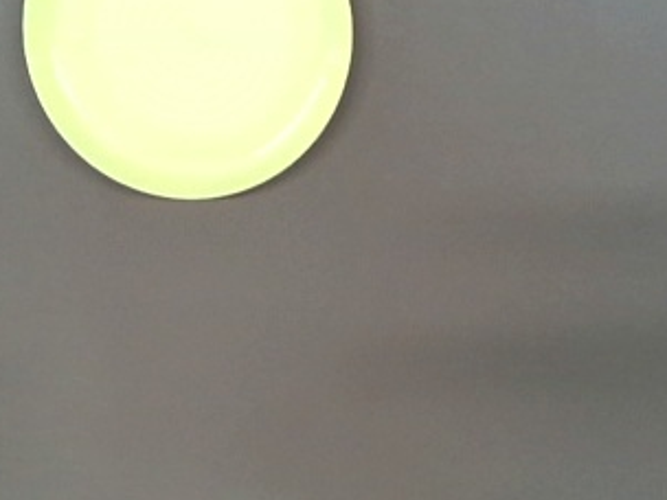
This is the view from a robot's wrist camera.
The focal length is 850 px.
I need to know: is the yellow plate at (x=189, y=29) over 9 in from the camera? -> yes
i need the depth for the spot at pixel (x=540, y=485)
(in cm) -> I'd estimate 56.4 cm.
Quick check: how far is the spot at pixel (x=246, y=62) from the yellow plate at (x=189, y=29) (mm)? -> The distance is about 38 mm.
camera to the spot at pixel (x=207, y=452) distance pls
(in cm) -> About 54.7 cm.
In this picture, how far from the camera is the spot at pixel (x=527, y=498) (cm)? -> Looks like 56.6 cm.
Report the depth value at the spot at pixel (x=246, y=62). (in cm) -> Close to 49.2 cm.
